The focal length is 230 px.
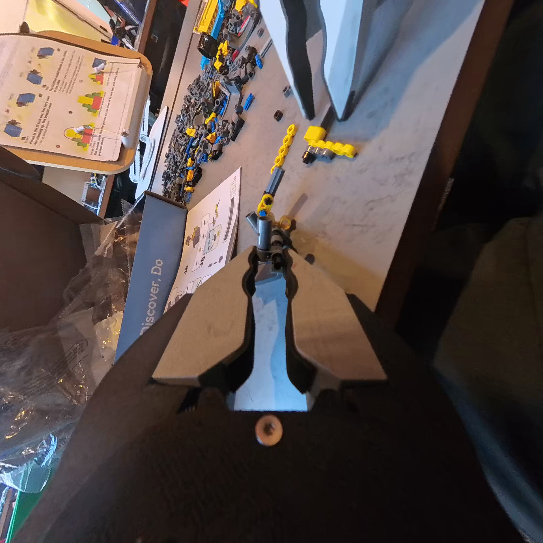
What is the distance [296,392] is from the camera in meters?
0.133

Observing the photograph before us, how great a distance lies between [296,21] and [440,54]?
8.0 centimetres

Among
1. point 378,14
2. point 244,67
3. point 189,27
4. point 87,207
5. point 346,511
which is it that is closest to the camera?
point 346,511

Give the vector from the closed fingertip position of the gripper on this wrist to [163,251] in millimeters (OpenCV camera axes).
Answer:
(-138, -11, 140)

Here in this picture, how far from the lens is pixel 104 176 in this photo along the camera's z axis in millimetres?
1576

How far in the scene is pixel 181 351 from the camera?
7.1cm

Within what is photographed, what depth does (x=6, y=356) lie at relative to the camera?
0.240 m

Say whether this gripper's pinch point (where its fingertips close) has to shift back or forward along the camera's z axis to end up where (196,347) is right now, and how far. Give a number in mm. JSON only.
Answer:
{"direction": "back", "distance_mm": 80}

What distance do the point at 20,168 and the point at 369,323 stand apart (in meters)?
0.362

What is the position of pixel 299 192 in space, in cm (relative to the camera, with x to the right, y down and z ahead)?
(2.0, -5.7, 16.3)

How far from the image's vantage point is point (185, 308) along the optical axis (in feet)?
0.287

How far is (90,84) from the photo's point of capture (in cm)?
48.1

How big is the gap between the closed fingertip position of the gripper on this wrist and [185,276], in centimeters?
15.2

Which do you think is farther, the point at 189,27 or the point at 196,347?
the point at 189,27

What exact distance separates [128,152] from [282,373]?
1.755 ft

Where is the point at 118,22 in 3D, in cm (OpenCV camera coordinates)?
(-112.5, -182.9, 167.3)

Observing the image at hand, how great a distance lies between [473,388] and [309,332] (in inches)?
6.11

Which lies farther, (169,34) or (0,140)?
(169,34)

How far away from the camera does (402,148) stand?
11.4 cm

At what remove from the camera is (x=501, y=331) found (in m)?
0.152

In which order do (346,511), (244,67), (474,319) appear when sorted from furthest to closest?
1. (244,67)
2. (474,319)
3. (346,511)

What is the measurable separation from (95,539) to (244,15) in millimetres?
442

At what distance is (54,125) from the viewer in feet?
1.436

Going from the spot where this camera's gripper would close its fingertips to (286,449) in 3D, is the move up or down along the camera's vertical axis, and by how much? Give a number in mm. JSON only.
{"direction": "down", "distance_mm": 52}

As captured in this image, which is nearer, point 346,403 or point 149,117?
point 346,403

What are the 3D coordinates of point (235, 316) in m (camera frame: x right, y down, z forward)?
(-0.013, 0.017, 0.084)

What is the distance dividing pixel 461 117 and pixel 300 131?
0.332 feet
